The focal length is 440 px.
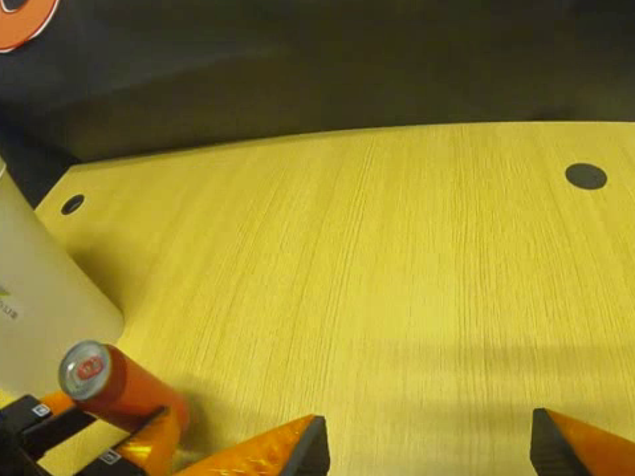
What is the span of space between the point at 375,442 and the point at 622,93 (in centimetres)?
56.3

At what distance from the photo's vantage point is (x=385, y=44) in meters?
0.469

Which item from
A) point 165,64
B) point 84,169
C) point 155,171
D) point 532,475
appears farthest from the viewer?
point 84,169

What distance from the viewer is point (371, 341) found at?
38.2 cm

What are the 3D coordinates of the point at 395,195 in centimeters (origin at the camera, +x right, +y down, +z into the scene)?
(9.4, -5.8, 50.6)

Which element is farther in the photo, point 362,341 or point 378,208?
point 378,208

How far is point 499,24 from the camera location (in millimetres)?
409

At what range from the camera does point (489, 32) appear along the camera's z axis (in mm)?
422

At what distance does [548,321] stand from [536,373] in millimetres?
59

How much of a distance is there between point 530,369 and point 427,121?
15.95 inches

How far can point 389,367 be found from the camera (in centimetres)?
35.8

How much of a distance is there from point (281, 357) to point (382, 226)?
200 mm

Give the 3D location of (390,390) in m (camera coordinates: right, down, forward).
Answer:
(0.057, 0.150, 0.343)

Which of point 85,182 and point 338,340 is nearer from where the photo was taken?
point 338,340

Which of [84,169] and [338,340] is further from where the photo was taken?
[84,169]

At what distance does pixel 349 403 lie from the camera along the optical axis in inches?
13.58

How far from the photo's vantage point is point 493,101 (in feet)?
1.701

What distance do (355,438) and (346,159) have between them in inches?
15.93

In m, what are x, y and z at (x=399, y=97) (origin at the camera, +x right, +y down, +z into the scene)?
(0.103, -0.214, 0.534)

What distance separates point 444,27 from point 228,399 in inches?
20.29

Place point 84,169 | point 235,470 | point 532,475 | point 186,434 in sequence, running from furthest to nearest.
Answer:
point 84,169
point 186,434
point 532,475
point 235,470

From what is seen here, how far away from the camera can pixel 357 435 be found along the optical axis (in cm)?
32.3

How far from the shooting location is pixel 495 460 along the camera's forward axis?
0.271 meters
